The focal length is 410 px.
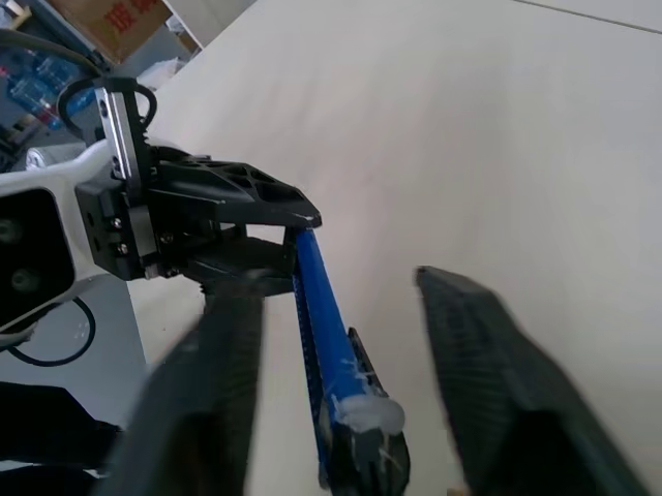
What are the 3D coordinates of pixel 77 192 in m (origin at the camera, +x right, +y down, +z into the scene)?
(-0.094, -0.021, 0.152)

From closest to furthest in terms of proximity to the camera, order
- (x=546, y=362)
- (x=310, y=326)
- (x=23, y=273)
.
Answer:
(x=546, y=362) → (x=310, y=326) → (x=23, y=273)

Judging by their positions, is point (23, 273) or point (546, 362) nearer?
point (546, 362)

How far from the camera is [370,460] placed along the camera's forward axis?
6.3 centimetres

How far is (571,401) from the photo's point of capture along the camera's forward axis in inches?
2.38

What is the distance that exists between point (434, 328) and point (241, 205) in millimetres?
72

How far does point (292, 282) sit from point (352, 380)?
0.202 feet

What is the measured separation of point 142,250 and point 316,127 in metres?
0.263

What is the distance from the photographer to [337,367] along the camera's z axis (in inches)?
2.94

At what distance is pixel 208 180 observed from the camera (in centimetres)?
14.3

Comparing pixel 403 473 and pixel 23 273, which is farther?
pixel 23 273

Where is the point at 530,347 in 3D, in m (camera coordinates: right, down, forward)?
(0.033, 0.016, 0.065)

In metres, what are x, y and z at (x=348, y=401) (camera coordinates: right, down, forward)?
(0.004, 0.026, 0.068)

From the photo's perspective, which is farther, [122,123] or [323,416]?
[122,123]

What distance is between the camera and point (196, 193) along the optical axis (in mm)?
140

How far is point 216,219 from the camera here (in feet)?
0.446

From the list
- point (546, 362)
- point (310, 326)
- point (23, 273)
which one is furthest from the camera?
point (23, 273)

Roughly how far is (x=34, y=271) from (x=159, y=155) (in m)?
0.061

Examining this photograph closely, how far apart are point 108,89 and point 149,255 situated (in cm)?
6.0

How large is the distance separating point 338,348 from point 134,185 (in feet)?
0.350

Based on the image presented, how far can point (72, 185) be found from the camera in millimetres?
153

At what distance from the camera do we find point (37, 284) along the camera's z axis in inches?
5.53

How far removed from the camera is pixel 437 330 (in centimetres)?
8.7
